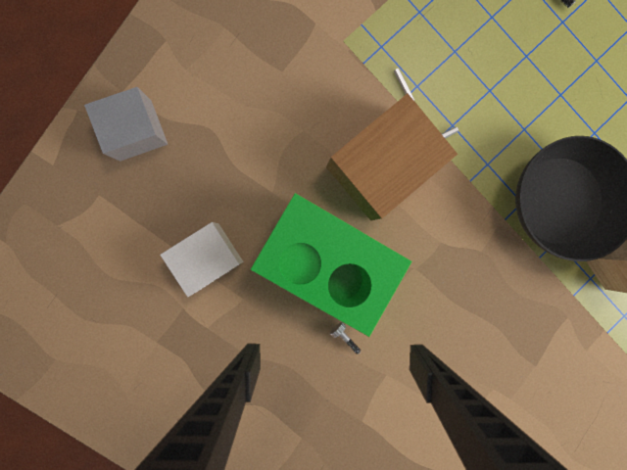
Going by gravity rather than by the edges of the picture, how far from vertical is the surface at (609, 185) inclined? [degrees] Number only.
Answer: 39
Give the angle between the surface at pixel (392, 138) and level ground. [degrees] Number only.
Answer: 0
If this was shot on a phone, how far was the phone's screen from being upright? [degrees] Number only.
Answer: 87
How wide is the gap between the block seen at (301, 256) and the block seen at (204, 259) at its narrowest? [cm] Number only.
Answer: 1.2
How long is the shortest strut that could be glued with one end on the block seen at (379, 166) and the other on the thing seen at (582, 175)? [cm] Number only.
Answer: 6.2
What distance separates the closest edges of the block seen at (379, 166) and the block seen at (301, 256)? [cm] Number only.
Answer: 1.8
